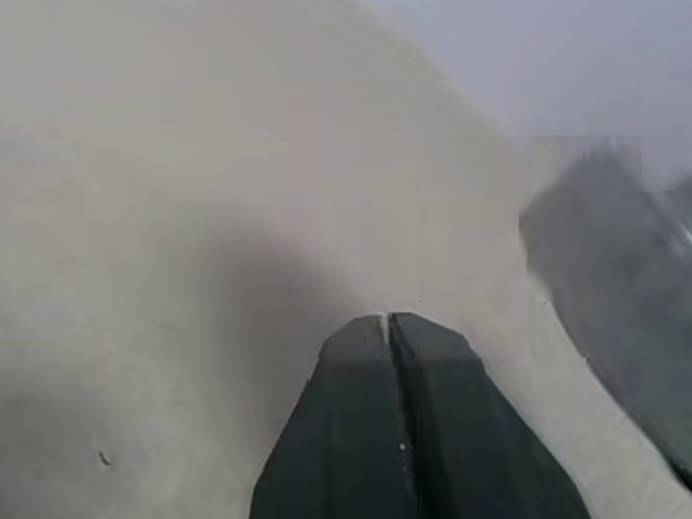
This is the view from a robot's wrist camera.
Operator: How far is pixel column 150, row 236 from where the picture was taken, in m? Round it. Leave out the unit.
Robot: 0.20
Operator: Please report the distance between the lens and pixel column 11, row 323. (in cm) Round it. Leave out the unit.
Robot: 15
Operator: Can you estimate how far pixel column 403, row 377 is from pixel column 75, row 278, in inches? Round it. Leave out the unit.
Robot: 5
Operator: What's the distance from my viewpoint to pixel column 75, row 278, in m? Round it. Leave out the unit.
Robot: 0.17
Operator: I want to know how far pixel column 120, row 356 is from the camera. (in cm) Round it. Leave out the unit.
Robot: 16
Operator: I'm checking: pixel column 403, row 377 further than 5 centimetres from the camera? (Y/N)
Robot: Y
